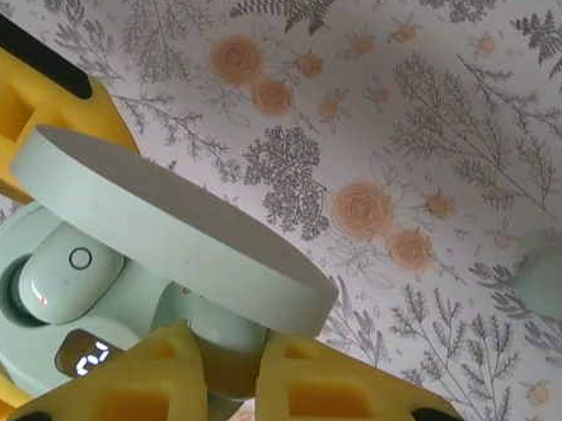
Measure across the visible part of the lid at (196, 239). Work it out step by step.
Actual span ≈ 5.3 cm
Edges: (23, 145), (328, 311)
Span in pixels = √((328 − 23)² + (311 − 145)²) = 347 px
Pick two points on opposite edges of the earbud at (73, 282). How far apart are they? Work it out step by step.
Actual span ≈ 1.5 cm
Edges: (33, 252), (97, 300)
Span in pixels = √((97 − 33)² + (300 − 252)²) = 80 px
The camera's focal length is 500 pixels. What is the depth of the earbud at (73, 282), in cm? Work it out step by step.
Depth = focal length × actual span ÷ span in pixels = 500 × 1.5 ÷ 80 = 9.4 cm
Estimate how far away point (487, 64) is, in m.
0.377
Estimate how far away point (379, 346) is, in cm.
33.1
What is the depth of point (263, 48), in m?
0.387
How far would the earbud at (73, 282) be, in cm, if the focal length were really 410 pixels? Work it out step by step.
Depth = focal length × actual span ÷ span in pixels = 410 × 1.5 ÷ 80 = 7.7 cm
